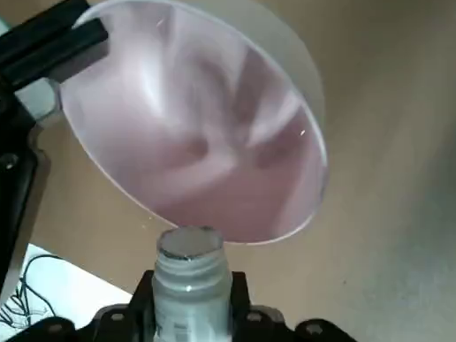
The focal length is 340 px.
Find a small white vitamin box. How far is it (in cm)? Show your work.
Position in the image: (189, 305)
Opposite edges: (154, 303), (230, 303)
Span in pixels = 230 − 154 = 76 px
Real span ≈ 2.9 cm
Depth = focal length × real span / span in pixels = 340 × 2.9 / 76 = 13.0 cm
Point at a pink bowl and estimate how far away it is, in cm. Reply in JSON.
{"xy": [194, 136], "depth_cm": 21.5}
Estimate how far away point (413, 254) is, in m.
0.383
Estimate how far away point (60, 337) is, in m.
0.101
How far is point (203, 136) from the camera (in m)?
0.215
